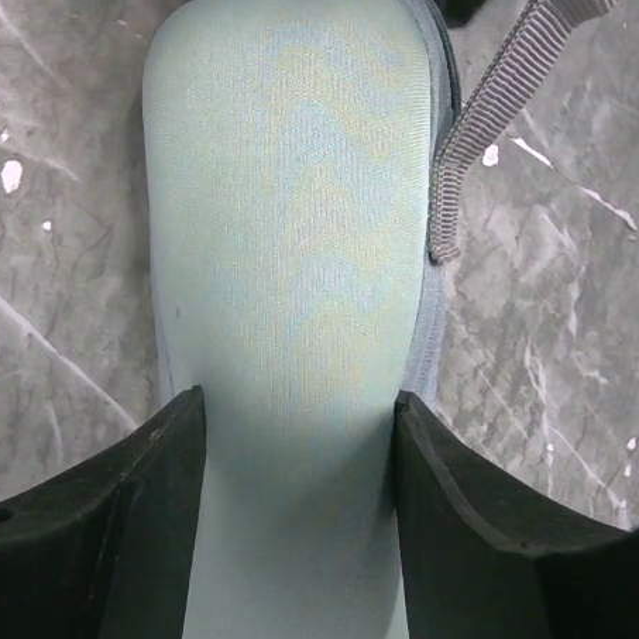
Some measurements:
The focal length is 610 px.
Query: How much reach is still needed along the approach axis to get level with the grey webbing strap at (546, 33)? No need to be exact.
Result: 6 cm from the fingertips.
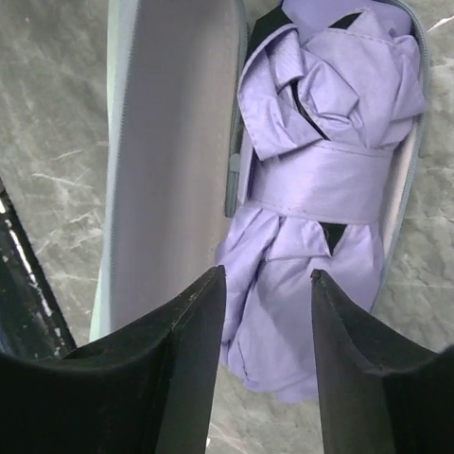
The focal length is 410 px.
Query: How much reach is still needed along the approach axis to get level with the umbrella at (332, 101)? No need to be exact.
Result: 4 cm from the fingertips.
